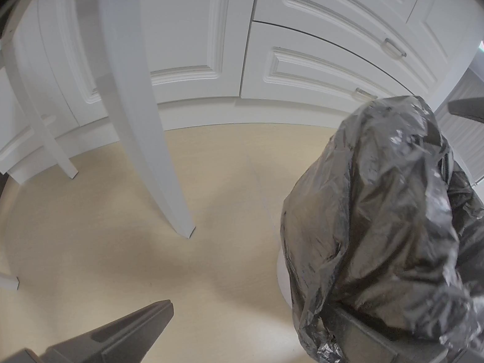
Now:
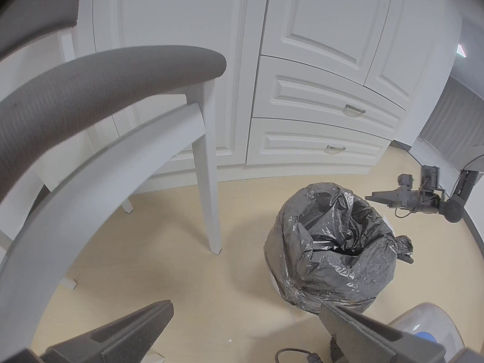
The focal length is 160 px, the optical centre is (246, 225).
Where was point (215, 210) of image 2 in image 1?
[153, 144]
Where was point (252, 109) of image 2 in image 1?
[252, 10]
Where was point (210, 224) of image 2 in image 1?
[152, 182]
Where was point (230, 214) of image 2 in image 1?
[212, 171]
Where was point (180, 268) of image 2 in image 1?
[129, 261]
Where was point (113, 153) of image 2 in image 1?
moved
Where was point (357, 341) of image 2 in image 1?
on the gripper
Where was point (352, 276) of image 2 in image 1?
moved
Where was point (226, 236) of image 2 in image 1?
[204, 207]
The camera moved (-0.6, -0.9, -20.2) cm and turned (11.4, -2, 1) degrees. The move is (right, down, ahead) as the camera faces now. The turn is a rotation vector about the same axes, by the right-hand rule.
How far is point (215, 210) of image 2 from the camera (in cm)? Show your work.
Match in image 1: (153, 144)
Lens distortion: too large to triangulate
Depth ~ 31.8 cm
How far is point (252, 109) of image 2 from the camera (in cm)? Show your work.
Match in image 1: (252, 10)
Lens distortion: too large to triangulate
Depth ~ 41.7 cm
